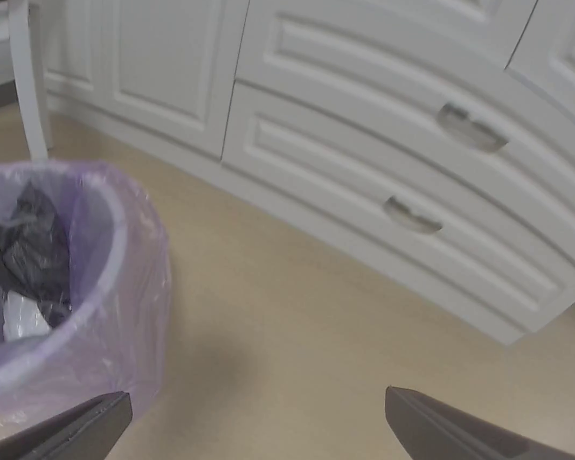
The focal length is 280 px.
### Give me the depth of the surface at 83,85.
0.630 m

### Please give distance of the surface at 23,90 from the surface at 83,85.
0.496 m

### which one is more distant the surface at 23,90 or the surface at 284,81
the surface at 284,81

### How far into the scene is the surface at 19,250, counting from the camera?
0.186 m

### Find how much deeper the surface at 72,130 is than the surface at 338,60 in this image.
0.285 m

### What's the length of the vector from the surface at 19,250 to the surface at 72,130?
0.734 m

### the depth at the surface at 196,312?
0.408 m

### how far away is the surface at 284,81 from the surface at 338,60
0.100 m

